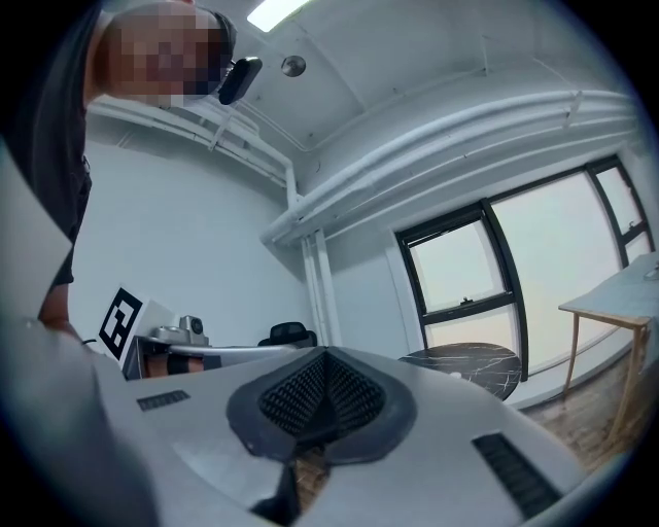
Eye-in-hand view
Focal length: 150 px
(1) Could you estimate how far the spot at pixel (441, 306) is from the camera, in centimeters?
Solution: Relative to the camera, the spot at pixel (441, 306) sits at a depth of 125.0 centimeters.
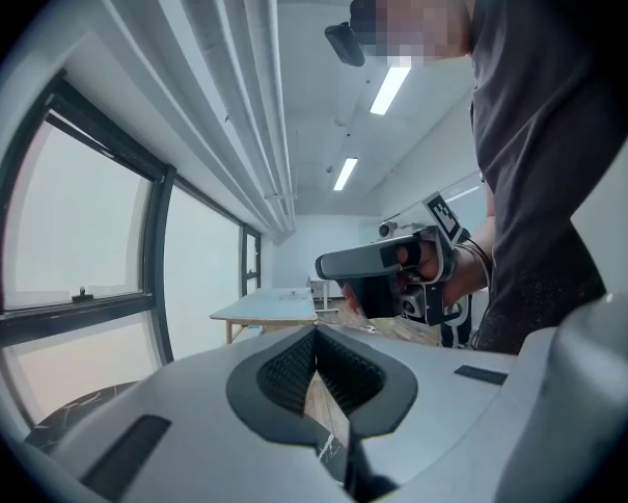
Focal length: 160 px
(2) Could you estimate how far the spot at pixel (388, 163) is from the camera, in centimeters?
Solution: Relative to the camera, the spot at pixel (388, 163) sits at a depth of 324.9 centimeters.
